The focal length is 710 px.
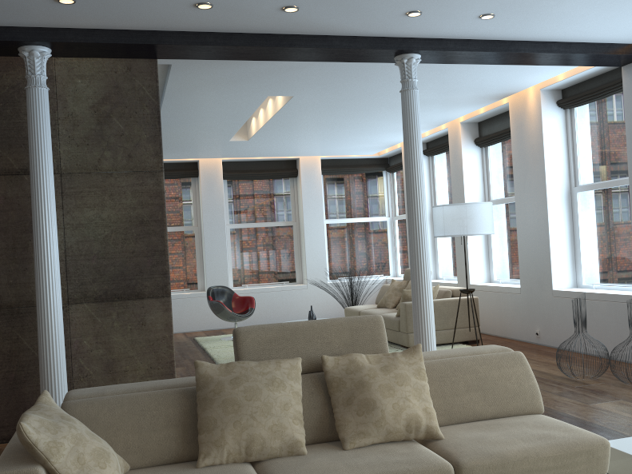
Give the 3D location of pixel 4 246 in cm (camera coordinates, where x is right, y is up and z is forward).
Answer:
(-234, -7, 538)

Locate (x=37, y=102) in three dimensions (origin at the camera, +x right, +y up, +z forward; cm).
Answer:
(-201, 97, 519)

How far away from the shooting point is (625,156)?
737 centimetres

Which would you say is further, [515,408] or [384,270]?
[384,270]

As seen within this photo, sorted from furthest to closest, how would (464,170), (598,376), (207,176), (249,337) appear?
(207,176), (464,170), (598,376), (249,337)

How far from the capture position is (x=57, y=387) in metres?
5.15

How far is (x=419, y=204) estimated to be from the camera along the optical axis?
19.5 feet

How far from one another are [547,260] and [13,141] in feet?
19.0

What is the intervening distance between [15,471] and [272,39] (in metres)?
3.88

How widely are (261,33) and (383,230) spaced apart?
28.0ft

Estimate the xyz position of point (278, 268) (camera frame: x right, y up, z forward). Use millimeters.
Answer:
(-695, -578, 13164)

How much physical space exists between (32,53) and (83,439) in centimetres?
341

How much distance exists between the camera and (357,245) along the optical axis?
13577mm

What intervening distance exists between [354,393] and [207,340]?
7835 millimetres

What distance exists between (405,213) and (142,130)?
8.19 metres

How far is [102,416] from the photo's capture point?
3.18 m

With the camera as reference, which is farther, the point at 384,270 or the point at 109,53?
the point at 384,270

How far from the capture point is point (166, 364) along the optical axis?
565cm

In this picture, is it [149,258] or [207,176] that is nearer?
[149,258]

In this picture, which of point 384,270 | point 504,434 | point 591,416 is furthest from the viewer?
point 384,270

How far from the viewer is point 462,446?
3.14m

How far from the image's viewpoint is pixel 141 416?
3.21 m

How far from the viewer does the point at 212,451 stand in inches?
121
